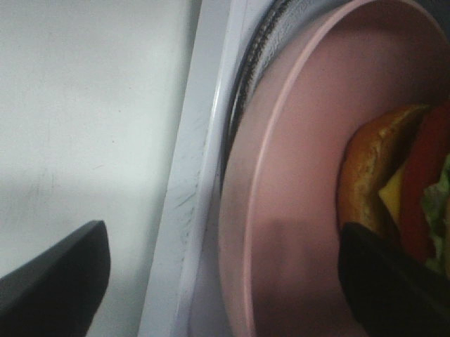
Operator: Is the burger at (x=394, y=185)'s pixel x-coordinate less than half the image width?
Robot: No.
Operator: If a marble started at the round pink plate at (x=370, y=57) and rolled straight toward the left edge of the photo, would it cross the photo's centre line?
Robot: Yes.
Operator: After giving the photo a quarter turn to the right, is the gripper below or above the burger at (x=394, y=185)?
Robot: Above.
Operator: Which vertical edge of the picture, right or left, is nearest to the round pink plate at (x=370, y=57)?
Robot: Right.
